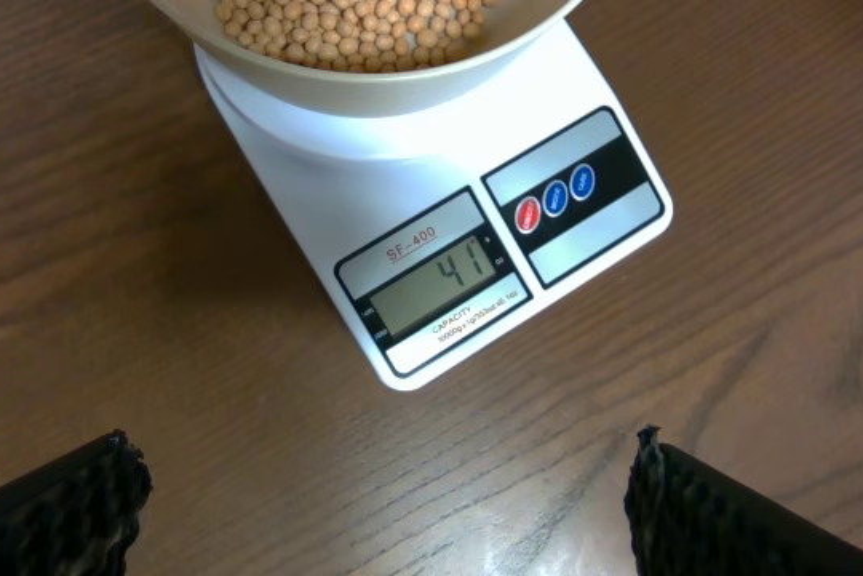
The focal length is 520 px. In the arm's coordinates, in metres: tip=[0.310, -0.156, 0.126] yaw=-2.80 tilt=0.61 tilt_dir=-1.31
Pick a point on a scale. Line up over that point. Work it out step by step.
Scale: at (462, 205)
Where the gripper would land: (371, 411)
Error right in the picture ≈ 0.037 m
Error up in the picture ≈ 0.086 m
Picture right, in the arm's axes = (cos(yaw), sin(yaw)) = (cos(-2.80), sin(-2.80)) = (-0.942, -0.335)
Picture up, in the arm's axes = (-sin(yaw), cos(yaw)) = (0.335, -0.942)
Move = error right * picture right + error up * picture up = 0.037 * (-0.942, -0.335) + 0.086 * (0.335, -0.942) = (-0.006, -0.093) m
Target = tip + move = (0.310, -0.156) + (-0.006, -0.093) = (0.304, -0.249) m
Length of the move = sqrt((-0.006)^2 + (-0.093)^2) = 0.093 m
Already lined up (within 0.02 m)? 0.093 >= 0.02, so no
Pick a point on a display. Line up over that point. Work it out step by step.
Display: at (453, 272)
Where the gripper would land: (371, 411)
Error right in the picture ≈ 0.033 m
Error up in the picture ≈ 0.057 m
Picture right, in the arm's axes = (cos(yaw), sin(yaw)) = (cos(-2.80), sin(-2.80)) = (-0.942, -0.335)
Picture up, in the arm's axes = (-sin(yaw), cos(yaw)) = (0.335, -0.942)
Move = error right * picture right + error up * picture up = 0.033 * (-0.942, -0.335) + 0.057 * (0.335, -0.942) = (-0.012, -0.065) m
Target = tip + move = (0.310, -0.156) + (-0.012, -0.065) = (0.298, -0.221) m
Length of the move = sqrt((-0.012)^2 + (-0.065)^2) = 0.066 m
Already lined up (within 0.02 m)? 0.066 >= 0.02, so no
